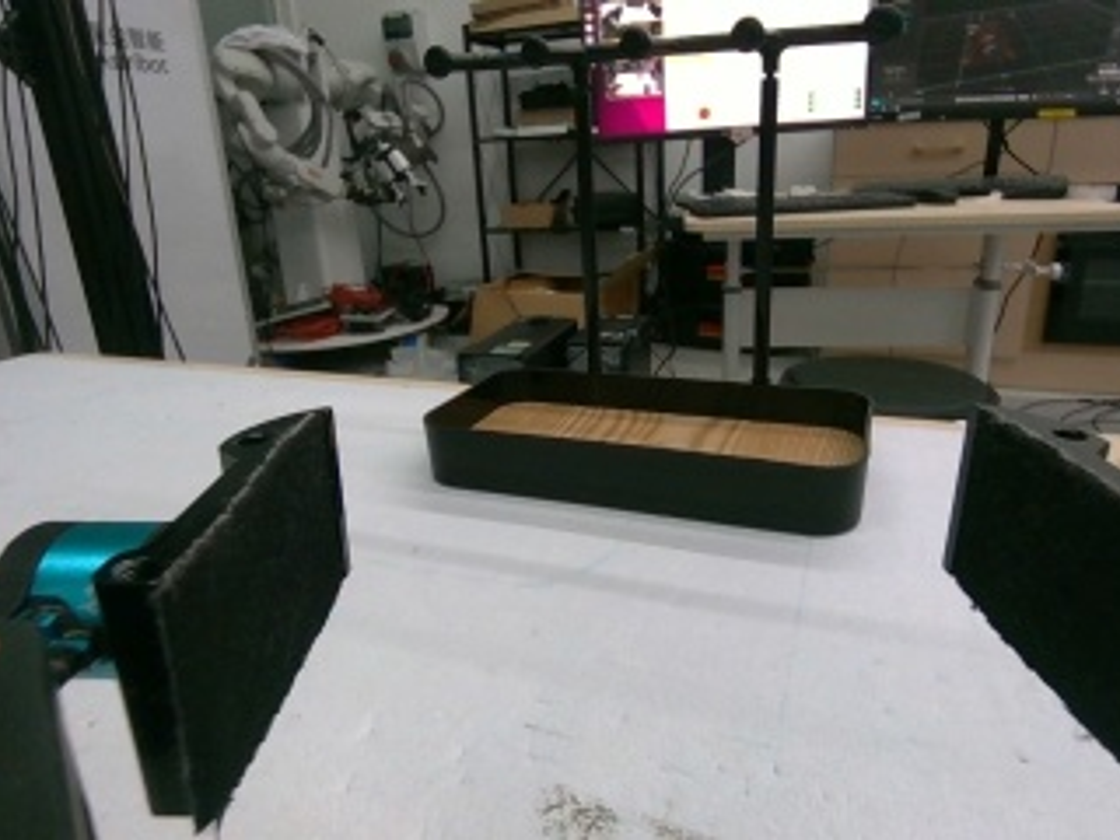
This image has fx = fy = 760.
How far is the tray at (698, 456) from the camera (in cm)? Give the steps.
Physical size ≈ 18.7 cm
Opposite edges: (427, 434), (867, 465)
Size in the image = sqrt((867 - 427)^2 + (465 - 434)^2) = 441 px
Depth = focal length * physical size / size in the image = 760 * 18.7 / 441 = 32.2 cm
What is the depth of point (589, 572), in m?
0.28
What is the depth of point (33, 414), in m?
0.49
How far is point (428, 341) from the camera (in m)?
3.25
